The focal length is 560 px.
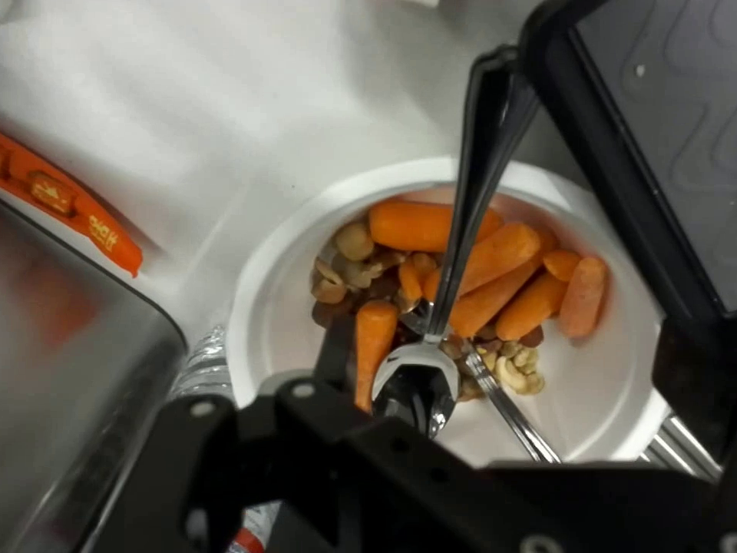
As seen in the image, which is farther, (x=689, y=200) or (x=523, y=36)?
(x=689, y=200)

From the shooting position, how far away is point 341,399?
0.114m

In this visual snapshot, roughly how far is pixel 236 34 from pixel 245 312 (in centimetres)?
9.4

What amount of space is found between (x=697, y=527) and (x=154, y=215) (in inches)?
8.92

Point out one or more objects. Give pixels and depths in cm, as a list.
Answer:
- tray [629, 183]: 15.0 cm
- white bowl [279, 316]: 20.6 cm

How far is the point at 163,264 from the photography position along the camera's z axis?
0.855ft

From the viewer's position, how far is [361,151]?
0.210 metres

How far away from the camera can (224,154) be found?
0.221 m

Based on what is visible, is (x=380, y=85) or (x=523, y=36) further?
(x=380, y=85)

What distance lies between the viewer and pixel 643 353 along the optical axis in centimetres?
19.0

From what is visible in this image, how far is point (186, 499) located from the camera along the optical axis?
8.6 cm

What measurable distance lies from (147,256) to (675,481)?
0.230 meters

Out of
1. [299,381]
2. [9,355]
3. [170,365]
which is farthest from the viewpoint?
[170,365]

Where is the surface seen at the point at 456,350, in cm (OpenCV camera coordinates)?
(3.5, 3.0, 22.3)

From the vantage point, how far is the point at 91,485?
226mm

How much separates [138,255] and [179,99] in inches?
2.90

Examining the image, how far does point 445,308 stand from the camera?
196mm

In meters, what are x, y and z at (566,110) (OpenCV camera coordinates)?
(0.049, -0.041, 0.136)
